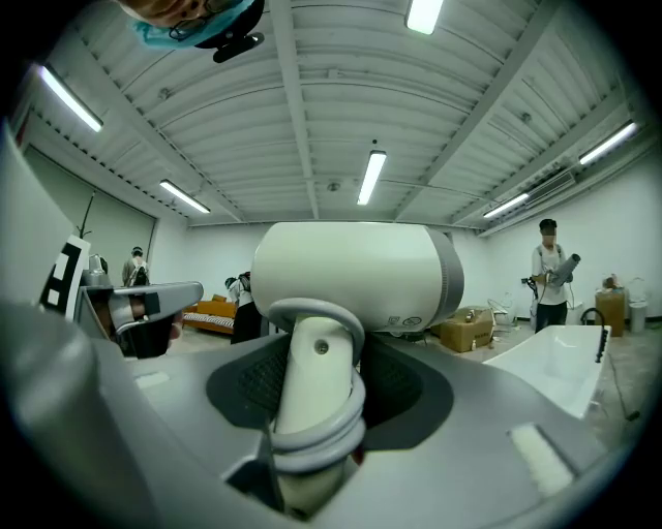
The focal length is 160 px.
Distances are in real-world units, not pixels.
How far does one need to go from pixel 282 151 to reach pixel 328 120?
2.555ft

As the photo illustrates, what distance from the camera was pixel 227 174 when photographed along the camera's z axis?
7.094 feet

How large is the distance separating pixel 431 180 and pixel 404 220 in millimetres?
1677

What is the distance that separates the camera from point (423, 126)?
4.478ft

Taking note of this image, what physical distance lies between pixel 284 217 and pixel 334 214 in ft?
3.995

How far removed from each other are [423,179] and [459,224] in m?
2.442

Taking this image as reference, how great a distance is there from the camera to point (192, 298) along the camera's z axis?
0.152 metres

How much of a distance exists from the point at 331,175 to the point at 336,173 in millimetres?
99

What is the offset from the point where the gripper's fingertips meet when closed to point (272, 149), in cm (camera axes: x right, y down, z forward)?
(-79.4, -154.6, 169.2)

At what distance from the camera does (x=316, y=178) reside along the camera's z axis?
7.480 feet

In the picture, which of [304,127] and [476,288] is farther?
[476,288]

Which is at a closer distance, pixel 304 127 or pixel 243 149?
pixel 304 127

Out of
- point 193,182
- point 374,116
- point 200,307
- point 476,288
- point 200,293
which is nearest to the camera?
point 200,293

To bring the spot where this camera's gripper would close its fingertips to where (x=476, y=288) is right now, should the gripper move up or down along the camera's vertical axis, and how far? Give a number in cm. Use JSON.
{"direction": "down", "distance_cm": 77.9}

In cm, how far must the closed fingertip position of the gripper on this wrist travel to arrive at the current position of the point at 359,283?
5.4

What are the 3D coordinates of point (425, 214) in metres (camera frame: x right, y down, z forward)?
(2.416, -1.149, 3.595)

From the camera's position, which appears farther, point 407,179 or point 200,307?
point 200,307

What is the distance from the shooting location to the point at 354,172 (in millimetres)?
2302

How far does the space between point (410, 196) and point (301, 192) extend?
2.161m

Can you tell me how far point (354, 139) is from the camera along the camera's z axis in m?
1.692

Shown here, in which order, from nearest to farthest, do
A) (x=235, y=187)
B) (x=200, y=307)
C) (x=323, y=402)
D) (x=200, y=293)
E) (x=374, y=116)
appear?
(x=323, y=402) → (x=200, y=293) → (x=374, y=116) → (x=235, y=187) → (x=200, y=307)

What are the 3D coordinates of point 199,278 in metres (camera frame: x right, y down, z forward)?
(-3.634, 0.536, 3.532)

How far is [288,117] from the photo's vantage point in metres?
1.350

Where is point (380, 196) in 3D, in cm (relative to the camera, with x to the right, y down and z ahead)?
(99.9, -128.3, 302.3)

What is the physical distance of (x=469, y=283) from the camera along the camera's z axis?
3.449 meters

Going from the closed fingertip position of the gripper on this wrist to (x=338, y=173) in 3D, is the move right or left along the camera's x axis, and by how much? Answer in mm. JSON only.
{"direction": "right", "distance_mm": 123}

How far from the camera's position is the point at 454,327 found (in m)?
2.203
